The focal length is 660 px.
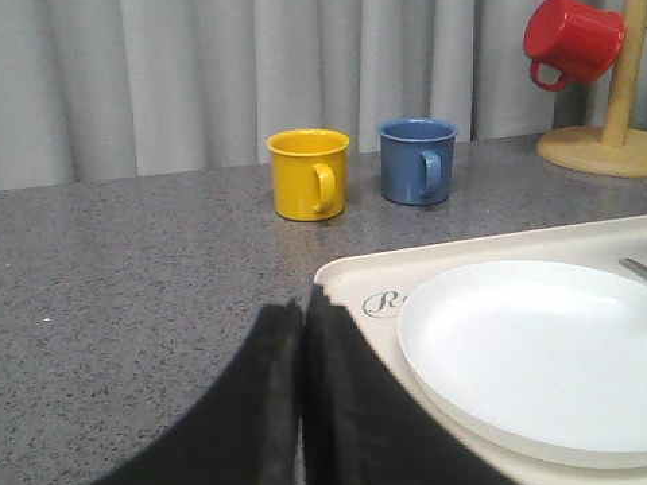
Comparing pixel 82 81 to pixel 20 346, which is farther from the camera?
pixel 82 81

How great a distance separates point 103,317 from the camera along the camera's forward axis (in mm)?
469

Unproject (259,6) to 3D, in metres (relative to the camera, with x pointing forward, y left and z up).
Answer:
(0.700, 0.069, 0.255)

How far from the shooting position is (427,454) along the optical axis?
74mm

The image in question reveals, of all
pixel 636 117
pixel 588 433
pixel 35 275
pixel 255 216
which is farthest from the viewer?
pixel 636 117

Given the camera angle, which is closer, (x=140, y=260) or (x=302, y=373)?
(x=302, y=373)

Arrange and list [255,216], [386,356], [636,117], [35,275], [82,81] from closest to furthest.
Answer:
[386,356] → [35,275] → [255,216] → [82,81] → [636,117]

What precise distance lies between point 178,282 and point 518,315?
0.827 feet

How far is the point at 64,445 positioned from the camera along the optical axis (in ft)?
1.17

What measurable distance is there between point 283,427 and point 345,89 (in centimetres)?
73.0

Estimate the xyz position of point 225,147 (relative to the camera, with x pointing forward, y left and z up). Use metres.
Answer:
(0.769, 0.115, 0.112)

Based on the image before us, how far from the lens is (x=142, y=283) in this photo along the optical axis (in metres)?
0.51

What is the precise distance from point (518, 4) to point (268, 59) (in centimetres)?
30.4

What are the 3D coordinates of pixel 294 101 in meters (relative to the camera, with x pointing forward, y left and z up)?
(0.754, 0.033, 0.163)

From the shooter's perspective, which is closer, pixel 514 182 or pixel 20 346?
pixel 20 346

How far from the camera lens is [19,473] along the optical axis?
339mm

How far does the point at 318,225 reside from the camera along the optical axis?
60.7 cm

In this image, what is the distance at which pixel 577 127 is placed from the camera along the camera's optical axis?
83.4cm

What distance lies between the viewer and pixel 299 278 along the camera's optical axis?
516mm

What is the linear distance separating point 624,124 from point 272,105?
394mm

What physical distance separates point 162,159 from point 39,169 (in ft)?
0.42

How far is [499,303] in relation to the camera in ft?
1.54

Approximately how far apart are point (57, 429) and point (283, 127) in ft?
1.54
